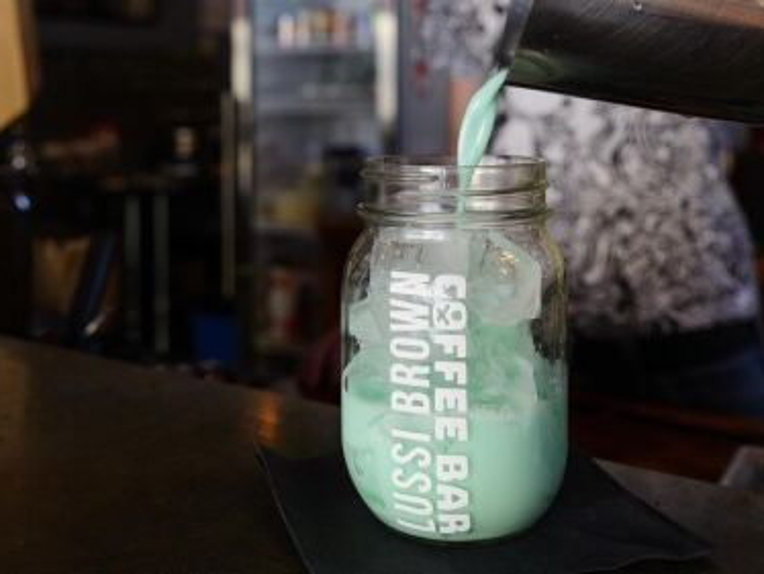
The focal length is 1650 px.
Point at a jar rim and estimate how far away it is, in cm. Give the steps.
Position in the image: (452, 188)
Opposite edges: (366, 190), (544, 188)
Span in the image = sqrt((544 - 366)^2 + (190 - 188)^2) = 178 px
Actual span ≈ 6.8 cm
Depth = focal length * actual span / span in the image = 1650 * 6.8 / 178 = 63.0 cm
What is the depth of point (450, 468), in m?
0.61
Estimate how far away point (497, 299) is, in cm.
62.1
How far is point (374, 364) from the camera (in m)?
0.63
